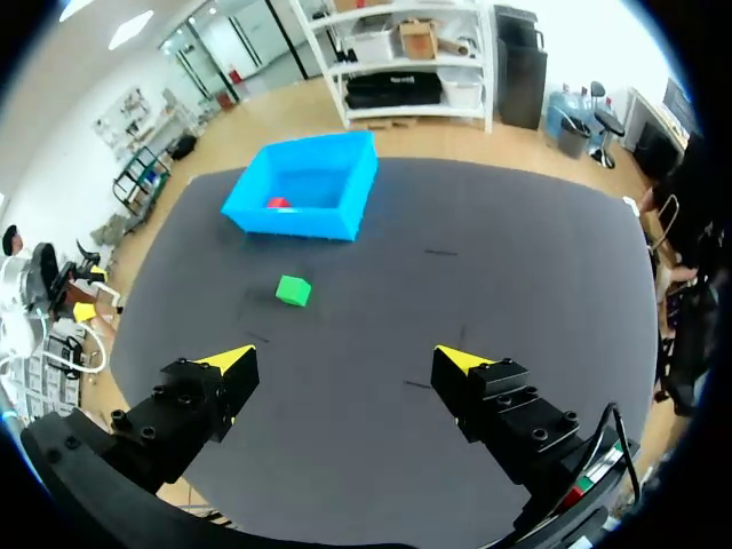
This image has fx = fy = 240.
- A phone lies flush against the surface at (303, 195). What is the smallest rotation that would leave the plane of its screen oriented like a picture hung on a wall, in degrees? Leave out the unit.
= 88
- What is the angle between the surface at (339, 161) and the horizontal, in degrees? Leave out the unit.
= 79
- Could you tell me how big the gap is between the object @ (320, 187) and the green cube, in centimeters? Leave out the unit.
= 7
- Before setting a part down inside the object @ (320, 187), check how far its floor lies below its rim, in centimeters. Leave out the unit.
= 7
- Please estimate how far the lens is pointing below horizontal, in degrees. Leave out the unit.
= 62
